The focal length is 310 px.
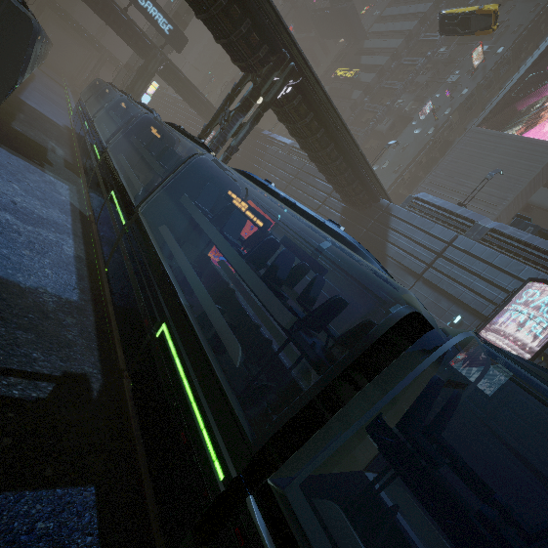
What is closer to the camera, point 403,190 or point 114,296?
point 114,296

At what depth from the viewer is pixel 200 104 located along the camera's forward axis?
141 feet

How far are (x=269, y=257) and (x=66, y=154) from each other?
78.7 ft

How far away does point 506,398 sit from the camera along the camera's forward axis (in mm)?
16169

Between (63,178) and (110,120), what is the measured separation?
617 centimetres

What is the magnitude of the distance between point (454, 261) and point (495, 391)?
26.5 feet

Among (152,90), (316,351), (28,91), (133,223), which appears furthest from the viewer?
(152,90)

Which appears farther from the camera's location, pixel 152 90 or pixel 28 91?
pixel 152 90

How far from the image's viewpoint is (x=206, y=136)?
19.6 meters

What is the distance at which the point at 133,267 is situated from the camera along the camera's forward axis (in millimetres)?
8195

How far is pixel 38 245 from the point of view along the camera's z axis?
34.5 feet

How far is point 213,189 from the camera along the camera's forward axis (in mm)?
8826

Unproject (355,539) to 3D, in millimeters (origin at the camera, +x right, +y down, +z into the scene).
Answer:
(795, 2629, 3044)

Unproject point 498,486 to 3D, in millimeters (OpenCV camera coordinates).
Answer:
(10828, 10317, 15138)

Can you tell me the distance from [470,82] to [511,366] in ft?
163

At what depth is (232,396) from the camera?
4.51 metres

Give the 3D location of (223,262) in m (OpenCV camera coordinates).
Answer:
(-1.66, -0.36, 10.05)

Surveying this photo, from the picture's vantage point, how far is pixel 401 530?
472cm

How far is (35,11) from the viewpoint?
68.1 metres

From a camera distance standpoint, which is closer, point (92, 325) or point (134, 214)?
point (92, 325)

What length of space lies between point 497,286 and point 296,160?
77.3ft

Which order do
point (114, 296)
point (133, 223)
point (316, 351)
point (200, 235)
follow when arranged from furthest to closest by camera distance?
point (200, 235), point (133, 223), point (114, 296), point (316, 351)

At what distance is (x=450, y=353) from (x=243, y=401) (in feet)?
41.0
